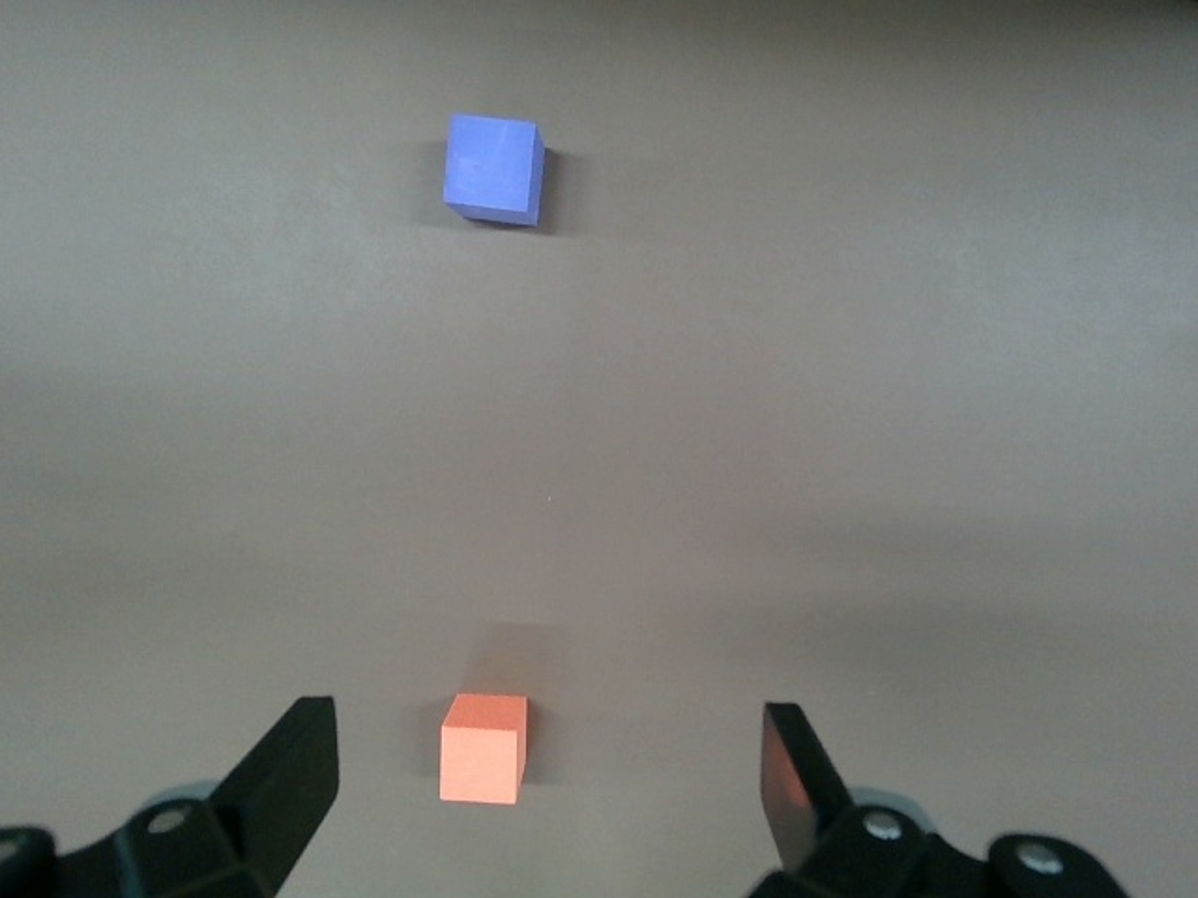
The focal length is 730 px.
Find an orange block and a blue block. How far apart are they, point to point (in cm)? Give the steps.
Orange block: at (483, 730), depth ≈ 56.8 cm
Blue block: at (493, 154), depth ≈ 50.1 cm
Offset across the image ≈ 42.6 cm
Depth offset = 56.8 - 50.1 = 6.7 cm
Total distance = √(offset across the image² + depth offset²) = √(42.6² + 6.7²) = 43.1 cm
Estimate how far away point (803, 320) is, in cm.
57.1
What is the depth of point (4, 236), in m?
0.573
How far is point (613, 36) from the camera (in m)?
0.543
